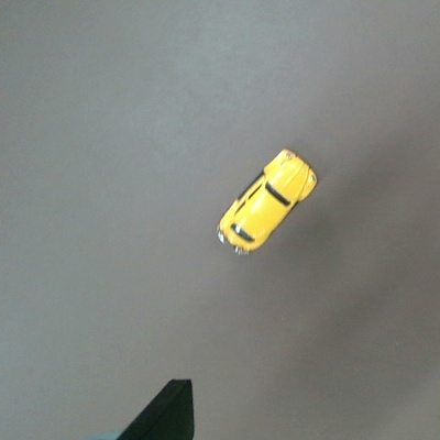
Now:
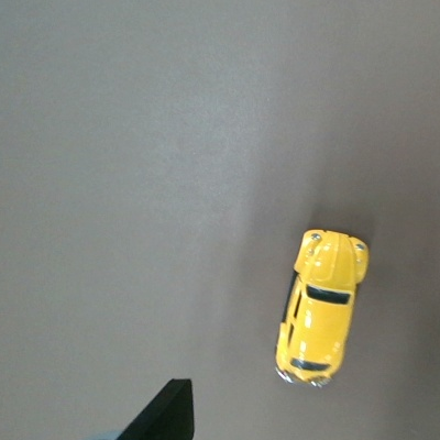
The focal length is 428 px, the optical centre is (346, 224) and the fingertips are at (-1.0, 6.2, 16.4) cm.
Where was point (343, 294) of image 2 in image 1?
[287, 200]
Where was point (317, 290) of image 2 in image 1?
[272, 189]
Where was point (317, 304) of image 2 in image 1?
[268, 198]
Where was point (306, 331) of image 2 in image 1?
[251, 211]
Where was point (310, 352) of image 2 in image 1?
[246, 226]
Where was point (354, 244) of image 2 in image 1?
[310, 174]
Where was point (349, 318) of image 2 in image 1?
[282, 217]
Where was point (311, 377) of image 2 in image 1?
[237, 245]
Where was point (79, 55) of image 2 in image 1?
out of view
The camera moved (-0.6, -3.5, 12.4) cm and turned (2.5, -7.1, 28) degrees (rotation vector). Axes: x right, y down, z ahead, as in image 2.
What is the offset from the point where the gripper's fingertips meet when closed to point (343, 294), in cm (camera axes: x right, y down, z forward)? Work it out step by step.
Match in image 1: (287, 200)
Lens distortion: small
With the camera's turn undone = (287, 200) rotated by (-2.5, 7.1, -28) degrees = (339, 236)
Disparity in y = 236 - 294 = -58 px
Pixels from centre = 236 - 224 = 12 px
Depth = (focal length · move down - pixels from centre · move ahead) / disparity = (428 · (-3.5) - 12 · 12.4) / (-58) = (-1498 - 148.8) / (-58) = -1646.8 / (-58) = 28.4 cm
Right of the camera = (x - centre x) · depth / focal length = (343 - 346) · 28.4 / 428 = -0.2 cm
Down from the camera = (y - centre y) · depth / focal length = (294 - 224) · 28.4 / 428 = 4.6 cm
From the fingertips = (right, down, depth) - fingertips = (-0.2, 4.6, 28.4) - (-1.0, 6.2, 16.4) = (0.8, -1.6, 12.0) cm
Would closing now pinch that exact spot? no
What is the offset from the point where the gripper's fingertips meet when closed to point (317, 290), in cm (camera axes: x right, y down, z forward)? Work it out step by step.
Match in image 1: (272, 189)
Lens distortion: small
With the camera's turn undone = (272, 189) rotated by (-2.5, 7.1, -28) degrees = (321, 233)
Disparity in y = 233 - 290 = -57 px
Pixels from centre = 233 - 224 = 9 px
Depth = (focal length · move down - pixels from centre · move ahead) / disparity = (428 · (-3.5) - 9 · 12.4) / (-57) = (-1498 - 111.6) / (-57) = -1609.6 / (-57) = 28.2 cm
Right of the camera = (x - centre x) · depth / focal length = (317 - 346) · 28.2 / 428 = -1.9 cm
Down from the camera = (y - centre y) · depth / focal length = (290 - 224) · 28.2 / 428 = 4.3 cm
From the fingertips = (right, down, depth) - fingertips = (-1.9, 4.3, 28.2) - (-1.0, 6.2, 16.4) = (-0.9, -1.9, 11.8) cm
Would closing now pinch that exact spot? no
